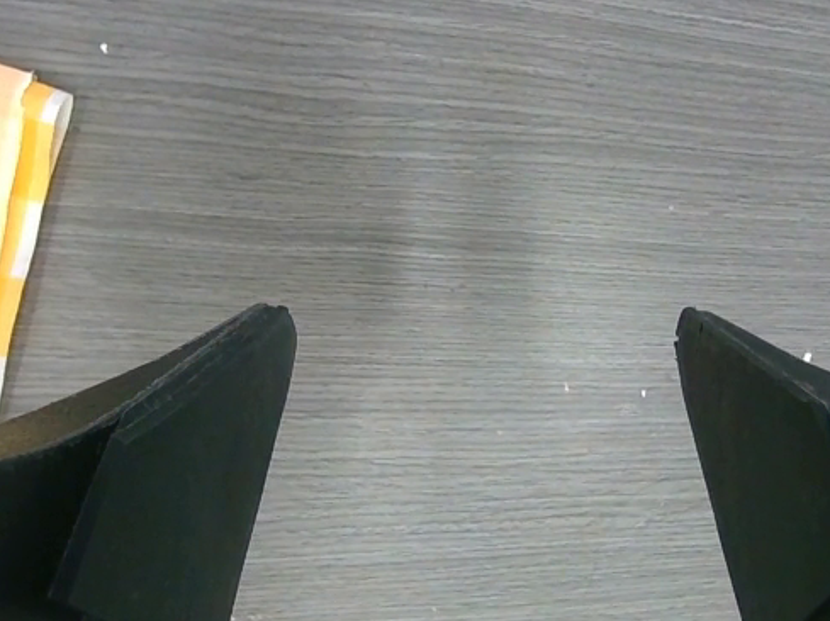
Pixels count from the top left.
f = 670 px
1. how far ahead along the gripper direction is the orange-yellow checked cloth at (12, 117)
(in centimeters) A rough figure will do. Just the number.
9
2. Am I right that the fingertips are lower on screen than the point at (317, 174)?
yes
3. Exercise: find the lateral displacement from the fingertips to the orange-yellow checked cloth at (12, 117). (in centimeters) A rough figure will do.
15 left
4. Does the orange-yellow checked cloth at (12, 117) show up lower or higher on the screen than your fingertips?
higher
